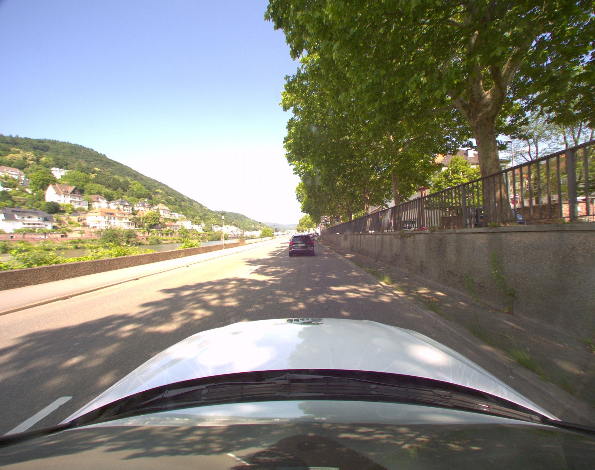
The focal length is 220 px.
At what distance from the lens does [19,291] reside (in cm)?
699

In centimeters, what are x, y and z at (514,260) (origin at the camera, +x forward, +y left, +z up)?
(364, -348, -44)

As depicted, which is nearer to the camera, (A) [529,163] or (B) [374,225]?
(A) [529,163]

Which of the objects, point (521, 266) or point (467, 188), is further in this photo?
point (467, 188)

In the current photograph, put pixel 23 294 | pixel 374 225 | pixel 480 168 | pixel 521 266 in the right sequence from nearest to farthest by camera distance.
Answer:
1. pixel 521 266
2. pixel 23 294
3. pixel 480 168
4. pixel 374 225

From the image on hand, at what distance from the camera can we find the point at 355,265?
998cm

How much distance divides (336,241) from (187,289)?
19.6 metres

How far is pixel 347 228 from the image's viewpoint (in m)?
19.0

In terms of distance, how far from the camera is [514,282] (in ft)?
12.0

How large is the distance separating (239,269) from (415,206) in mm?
7454

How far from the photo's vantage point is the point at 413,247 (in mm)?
7110

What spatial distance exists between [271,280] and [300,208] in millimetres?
37996

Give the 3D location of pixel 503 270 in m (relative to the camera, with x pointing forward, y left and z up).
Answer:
(3.86, -3.50, -0.64)

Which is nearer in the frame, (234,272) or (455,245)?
(455,245)

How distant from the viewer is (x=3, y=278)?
7182 mm

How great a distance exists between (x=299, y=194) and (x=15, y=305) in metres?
42.7

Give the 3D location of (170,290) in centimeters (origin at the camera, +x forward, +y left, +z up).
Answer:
(651, 384, -165)

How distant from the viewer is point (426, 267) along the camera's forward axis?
6.31m

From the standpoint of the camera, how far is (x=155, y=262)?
567 inches

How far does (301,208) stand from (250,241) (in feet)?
39.9

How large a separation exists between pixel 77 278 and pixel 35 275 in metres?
1.24

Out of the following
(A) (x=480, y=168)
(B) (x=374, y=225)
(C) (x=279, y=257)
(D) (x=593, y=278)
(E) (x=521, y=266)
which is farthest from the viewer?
(C) (x=279, y=257)

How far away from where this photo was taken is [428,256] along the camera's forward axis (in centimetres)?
619
